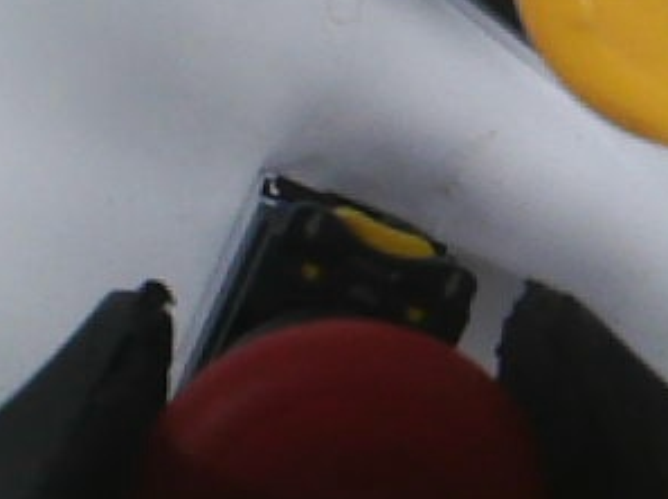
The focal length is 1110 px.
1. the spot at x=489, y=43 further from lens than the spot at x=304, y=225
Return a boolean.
True
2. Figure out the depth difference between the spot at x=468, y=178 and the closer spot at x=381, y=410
I'd say 7.5 centimeters.
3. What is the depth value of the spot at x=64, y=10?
Roughly 16.0 centimeters from the viewpoint.
